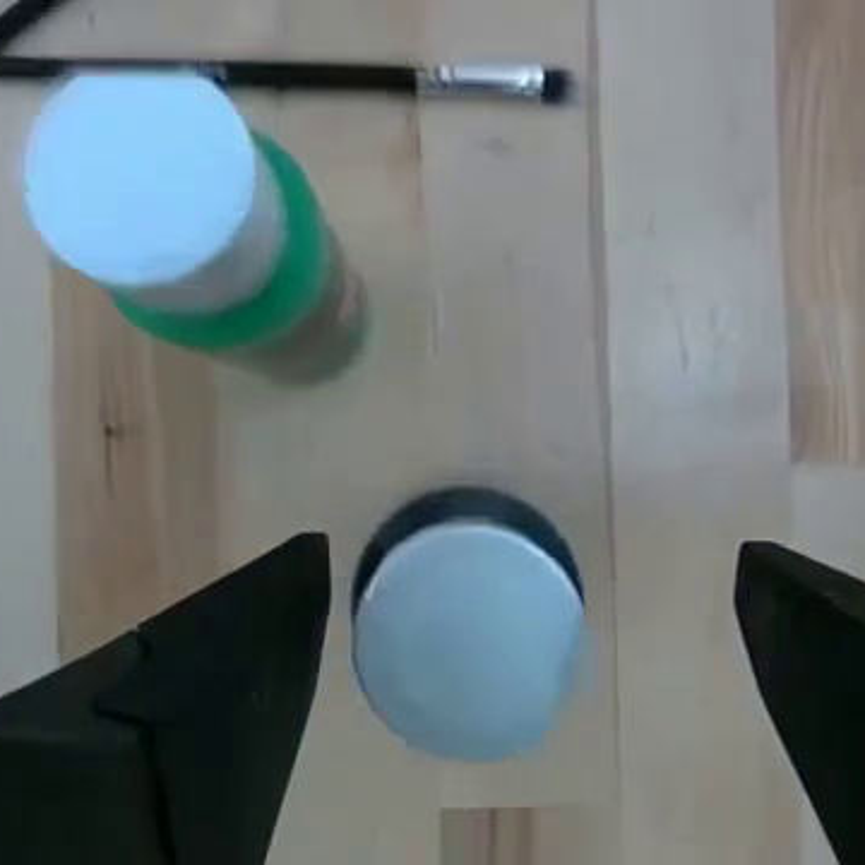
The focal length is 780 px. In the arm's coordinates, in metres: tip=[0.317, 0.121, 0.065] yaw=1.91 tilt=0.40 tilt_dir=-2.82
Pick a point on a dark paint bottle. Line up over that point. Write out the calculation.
Dark paint bottle: pixel (464, 618)
Where the gripper would land: (539, 568)
Error right in the image ≈ -0.010 m
Error up in the image ≈ -0.003 m
Image right, in the arm's axes = (cos(yaw), sin(yaw)) = (cos(1.91), sin(1.91)) = (-0.333, 0.943)
Image up, in the arm's axes = (-sin(yaw), cos(yaw)) = (-0.943, -0.333)
Move = error right × image right + error up × image up = -0.010 × (-0.333, 0.943) + (-0.003) × (-0.943, -0.333) = (0.006, -0.008) m
Goal = tip + move = (0.317, 0.121) + (0.006, -0.008) = (0.323, 0.113) m
Distance to move = √(0.006² + (-0.008)²) = 0.010 m
Lined up already (within 0.02 m)? 0.010 < 0.02, so yes
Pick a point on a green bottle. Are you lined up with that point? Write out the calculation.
Green bottle: pixel (183, 222)
Where the gripper would land: (539, 568)
Error right in the image ≈ -0.043 m
Error up in the image ≈ 0.042 m
Image right, in the arm's axes = (cos(yaw), sin(yaw)) = (cos(1.91), sin(1.91)) = (-0.333, 0.943)
Image up, in the arm's axes = (-sin(yaw), cos(yaw)) = (-0.943, -0.333)
Move = error right × image right + error up × image up = -0.043 × (-0.333, 0.943) + 0.042 × (-0.943, -0.333) = (-0.025, -0.055) m
Goal = tip + move = (0.317, 0.121) + (-0.025, -0.055) = (0.292, 0.066) m
Distance to move = √((-0.025)² + (-0.055)²) = 0.060 m
Lined up (within 0.02 m)? 0.060 ≥ 0.02, so no
